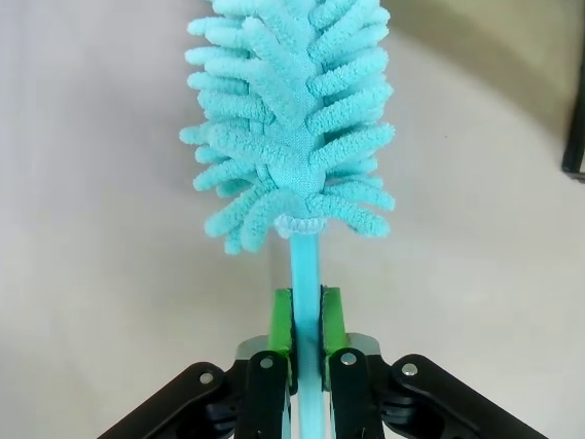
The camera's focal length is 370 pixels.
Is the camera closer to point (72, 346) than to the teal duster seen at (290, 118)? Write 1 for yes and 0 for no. 0
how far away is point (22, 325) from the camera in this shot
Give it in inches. Approx. 7.2 in
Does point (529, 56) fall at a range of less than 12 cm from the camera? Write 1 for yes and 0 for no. 0
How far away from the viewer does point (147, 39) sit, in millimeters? Approx. 170 mm
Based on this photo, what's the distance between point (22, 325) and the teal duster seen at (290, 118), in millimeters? Approx. 207 mm
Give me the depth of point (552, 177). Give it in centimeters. Approx. 23.0 cm
